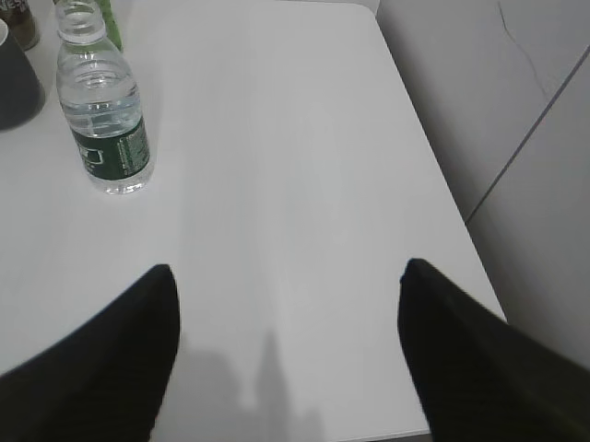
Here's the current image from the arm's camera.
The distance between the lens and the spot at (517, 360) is 2.9in.
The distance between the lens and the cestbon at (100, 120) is 13.6in.
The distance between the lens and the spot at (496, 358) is 2.9in.
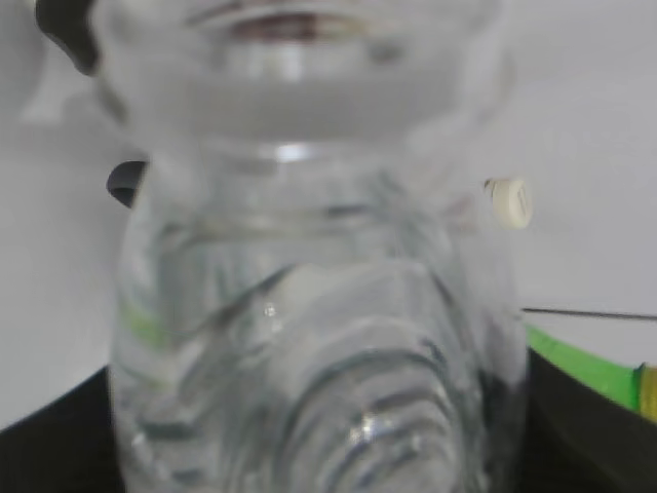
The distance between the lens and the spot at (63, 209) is 10.2in.
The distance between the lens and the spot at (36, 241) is 9.9in.
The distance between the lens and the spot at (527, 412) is 2.9in.
